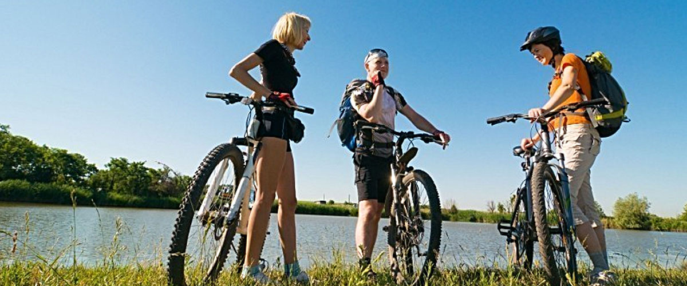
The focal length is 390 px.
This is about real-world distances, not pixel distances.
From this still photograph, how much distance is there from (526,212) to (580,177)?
56cm

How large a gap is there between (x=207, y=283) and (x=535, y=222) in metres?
2.17

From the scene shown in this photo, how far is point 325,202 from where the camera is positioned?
46062 millimetres

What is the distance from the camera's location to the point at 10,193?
30328 millimetres

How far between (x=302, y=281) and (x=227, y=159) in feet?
3.22

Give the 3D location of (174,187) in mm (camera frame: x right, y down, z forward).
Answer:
(-1252, 329, 2881)

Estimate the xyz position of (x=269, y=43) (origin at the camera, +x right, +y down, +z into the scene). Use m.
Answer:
(-0.52, -0.70, 2.70)

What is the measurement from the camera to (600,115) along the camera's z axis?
9.95 feet

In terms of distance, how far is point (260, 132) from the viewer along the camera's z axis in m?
2.67

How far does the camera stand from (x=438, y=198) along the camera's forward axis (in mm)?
2711

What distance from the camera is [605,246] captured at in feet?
11.0

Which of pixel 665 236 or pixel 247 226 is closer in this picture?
pixel 247 226

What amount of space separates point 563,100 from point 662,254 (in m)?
12.2

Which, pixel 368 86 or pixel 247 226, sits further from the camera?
pixel 368 86

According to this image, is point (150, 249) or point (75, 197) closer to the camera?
point (75, 197)

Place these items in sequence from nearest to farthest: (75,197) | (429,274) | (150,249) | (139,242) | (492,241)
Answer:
(75,197), (429,274), (139,242), (150,249), (492,241)

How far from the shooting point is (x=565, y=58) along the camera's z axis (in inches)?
121

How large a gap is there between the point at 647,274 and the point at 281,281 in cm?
369

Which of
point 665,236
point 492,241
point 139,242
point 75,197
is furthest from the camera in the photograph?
point 665,236

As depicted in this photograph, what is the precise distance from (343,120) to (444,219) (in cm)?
122

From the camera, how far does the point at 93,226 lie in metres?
10.7

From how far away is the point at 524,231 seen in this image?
2.92 metres

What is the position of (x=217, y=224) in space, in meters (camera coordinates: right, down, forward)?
(-0.83, 0.54, 2.56)
